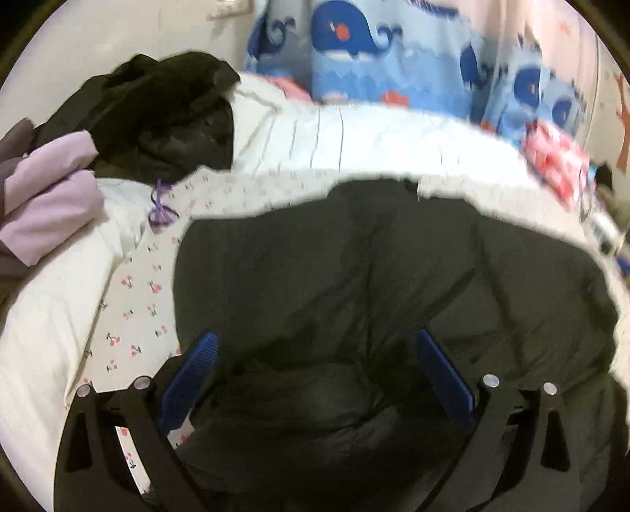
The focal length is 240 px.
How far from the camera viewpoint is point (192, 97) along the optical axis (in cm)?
32.2

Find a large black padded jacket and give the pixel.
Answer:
[374, 284]

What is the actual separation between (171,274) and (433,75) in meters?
0.925

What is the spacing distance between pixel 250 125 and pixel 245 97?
98 millimetres

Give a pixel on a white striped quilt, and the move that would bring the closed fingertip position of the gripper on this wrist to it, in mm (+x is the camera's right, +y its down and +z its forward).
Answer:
(354,138), offset (84, -303, 332)

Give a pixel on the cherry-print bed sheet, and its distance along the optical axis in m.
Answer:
[133, 315], 0.174 m

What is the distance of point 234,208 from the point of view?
11.92 inches

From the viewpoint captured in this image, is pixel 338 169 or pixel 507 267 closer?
pixel 507 267

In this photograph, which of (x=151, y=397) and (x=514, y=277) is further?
(x=514, y=277)

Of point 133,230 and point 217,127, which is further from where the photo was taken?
point 217,127

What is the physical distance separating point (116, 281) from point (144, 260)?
0.133 feet

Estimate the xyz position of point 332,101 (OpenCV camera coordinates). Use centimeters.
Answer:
(5.2, -50.4, 62.8)

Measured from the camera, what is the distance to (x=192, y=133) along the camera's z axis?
337 millimetres

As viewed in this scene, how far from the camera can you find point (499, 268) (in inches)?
7.18

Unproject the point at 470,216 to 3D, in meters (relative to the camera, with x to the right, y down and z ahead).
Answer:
(0.184, -0.057, 0.241)

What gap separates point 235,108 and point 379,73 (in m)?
0.490

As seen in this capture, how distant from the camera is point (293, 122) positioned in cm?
47.8

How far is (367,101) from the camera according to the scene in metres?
0.637

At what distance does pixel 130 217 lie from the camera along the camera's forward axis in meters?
0.229

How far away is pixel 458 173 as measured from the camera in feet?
1.429
